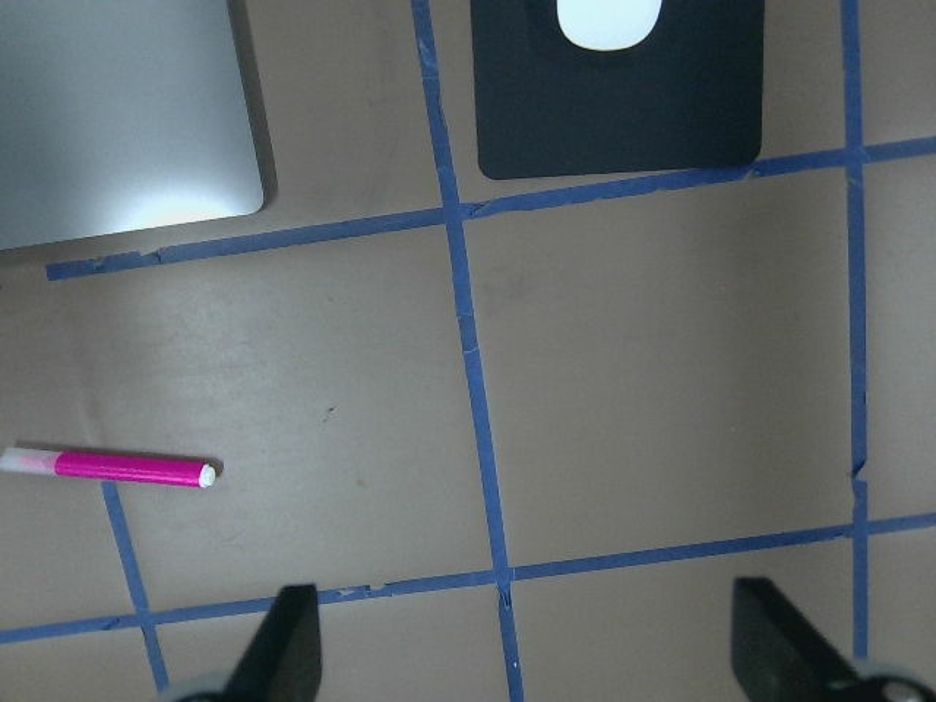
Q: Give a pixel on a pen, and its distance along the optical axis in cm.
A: (x=110, y=465), 43 centimeters
